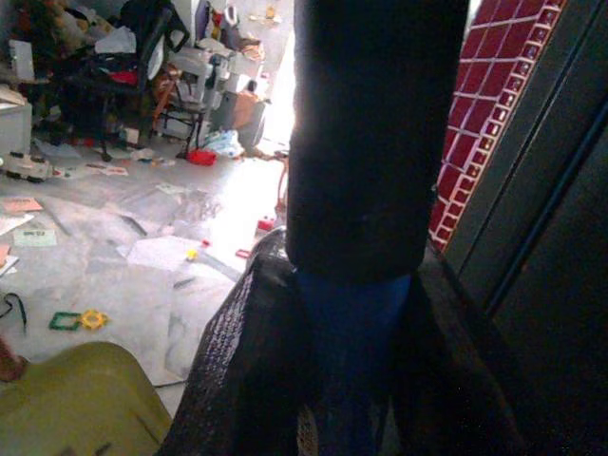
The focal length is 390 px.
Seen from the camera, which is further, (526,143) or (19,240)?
(19,240)

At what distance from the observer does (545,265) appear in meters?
0.478

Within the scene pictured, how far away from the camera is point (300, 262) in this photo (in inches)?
2.59

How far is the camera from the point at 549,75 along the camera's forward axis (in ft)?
1.392

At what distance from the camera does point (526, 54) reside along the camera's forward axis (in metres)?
0.437

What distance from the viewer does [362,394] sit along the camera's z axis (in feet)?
0.238

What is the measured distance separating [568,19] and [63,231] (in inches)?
59.37

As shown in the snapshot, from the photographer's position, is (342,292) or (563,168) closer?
(342,292)

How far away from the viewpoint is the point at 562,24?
1.345 feet

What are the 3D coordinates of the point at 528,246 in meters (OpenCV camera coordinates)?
(0.280, 0.028, 0.483)

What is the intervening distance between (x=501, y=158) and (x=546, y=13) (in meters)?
0.159

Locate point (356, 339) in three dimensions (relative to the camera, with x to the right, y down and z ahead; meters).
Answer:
(0.009, 0.020, 0.067)

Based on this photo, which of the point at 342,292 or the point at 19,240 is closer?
the point at 342,292

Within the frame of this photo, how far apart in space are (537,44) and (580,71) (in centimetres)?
5.4

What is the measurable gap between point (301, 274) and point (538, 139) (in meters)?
0.479

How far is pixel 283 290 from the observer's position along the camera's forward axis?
0.219 feet

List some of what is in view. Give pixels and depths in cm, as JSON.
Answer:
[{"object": "blue broom handle", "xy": [351, 324], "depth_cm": 6.6}]

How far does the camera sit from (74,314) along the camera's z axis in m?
1.027
